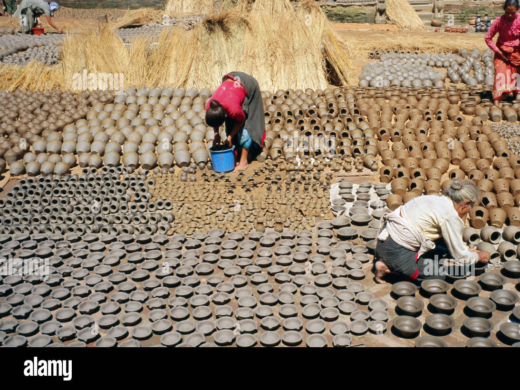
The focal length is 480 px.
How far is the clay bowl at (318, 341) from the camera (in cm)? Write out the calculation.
Opposite edges: (305, 340), (327, 340)
True size ≈ 16.7 cm
Size in pixels = 327 − 305 = 22 px
Distance from the camera = focal length × true size / size in pixels = 480 × 16.7 / 22 = 364.4 cm
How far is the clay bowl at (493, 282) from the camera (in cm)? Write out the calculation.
Opposite edges: (478, 281), (505, 281)
True size ≈ 23.8 cm
Size in pixels = 505 − 478 = 27 px
Distance from the camera = focal length × true size / size in pixels = 480 × 23.8 / 27 = 423.1 cm
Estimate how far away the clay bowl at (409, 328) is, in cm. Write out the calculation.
Opposite edges: (392, 326), (422, 326)
True size ≈ 23.2 cm
Size in pixels = 422 − 392 = 30 px
Distance from the camera = focal length × true size / size in pixels = 480 × 23.2 / 30 = 371.2 cm
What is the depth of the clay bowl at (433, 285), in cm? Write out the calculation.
Opposite edges: (420, 288), (449, 284)
True size ≈ 24.6 cm
Size in pixels = √((449 − 420)² + (288 − 284)²) = 29 px
Distance from the camera = focal length × true size / size in pixels = 480 × 24.6 / 29 = 407.2 cm
